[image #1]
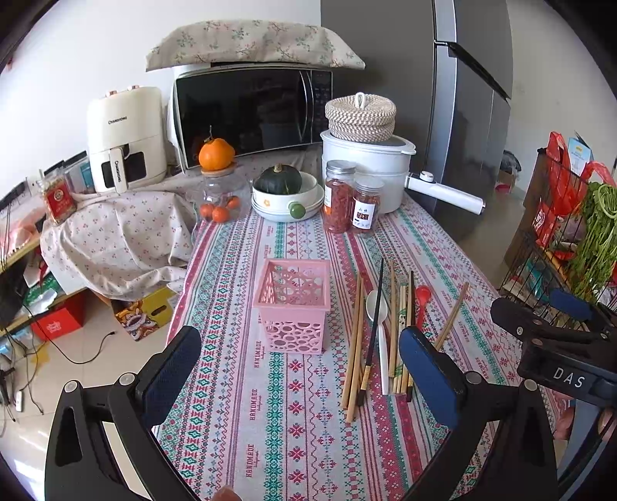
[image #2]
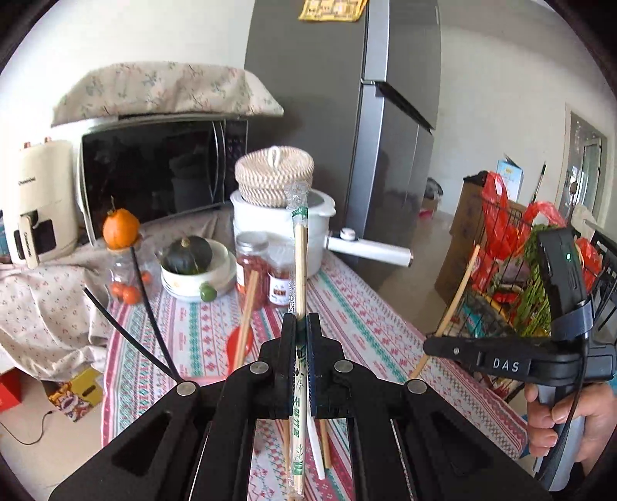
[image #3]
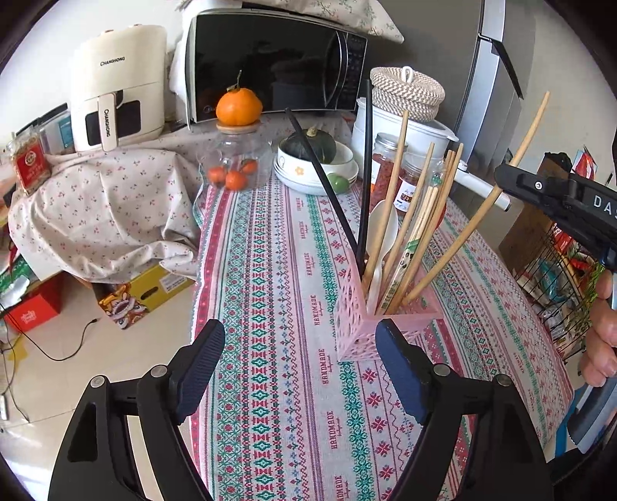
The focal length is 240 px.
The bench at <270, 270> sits 312 mm from the camera.
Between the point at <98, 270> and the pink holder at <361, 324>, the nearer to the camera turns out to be the pink holder at <361, 324>.
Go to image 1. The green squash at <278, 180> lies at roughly 493 mm from the camera.
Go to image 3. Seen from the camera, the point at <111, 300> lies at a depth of 426 mm.
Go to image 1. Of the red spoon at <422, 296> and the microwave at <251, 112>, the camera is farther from the microwave.
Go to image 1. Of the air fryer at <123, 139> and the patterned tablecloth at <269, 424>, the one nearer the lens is the patterned tablecloth.
